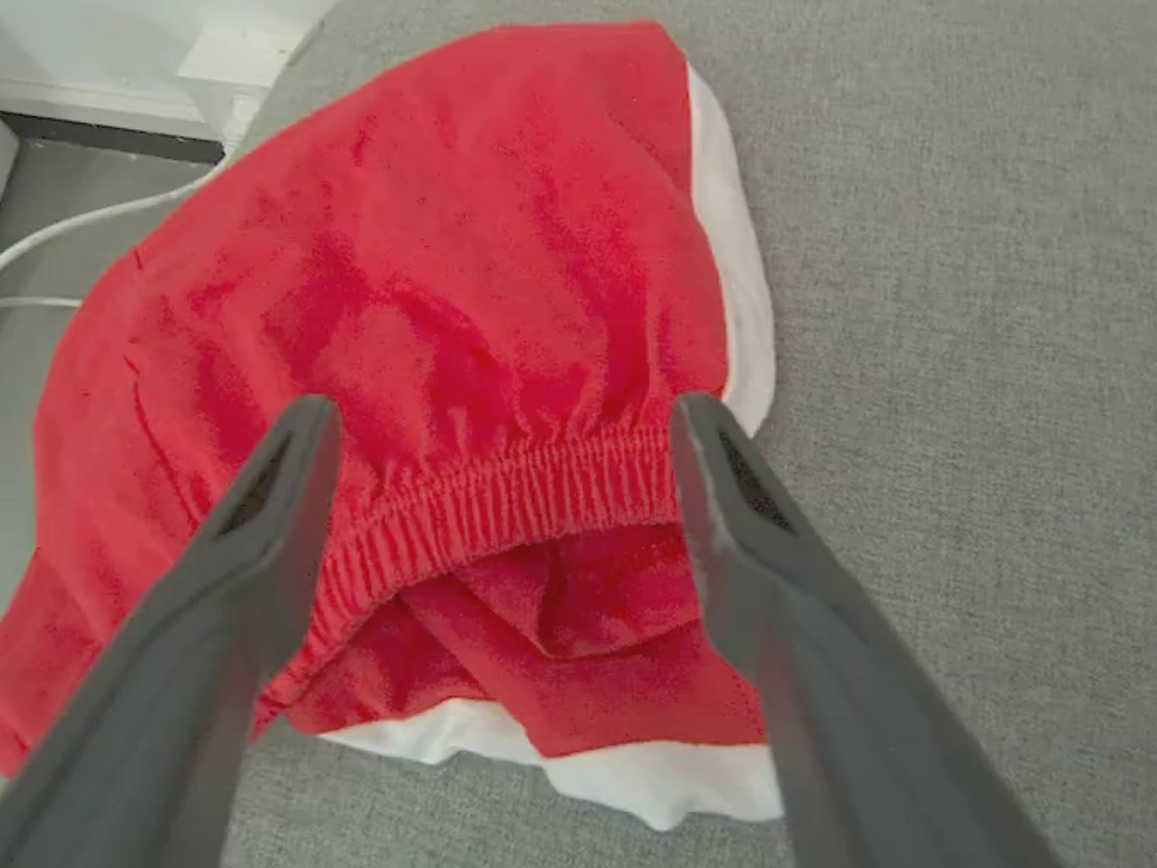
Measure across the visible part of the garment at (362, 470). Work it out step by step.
Real size ≈ 17.6 cm
Edge pixels: (360, 88), (365, 749)
Size in the image = √((365 - 360)² + (749 - 88)²) = 661 px
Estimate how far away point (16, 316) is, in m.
0.78
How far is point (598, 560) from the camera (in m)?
0.18
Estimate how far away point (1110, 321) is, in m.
0.21
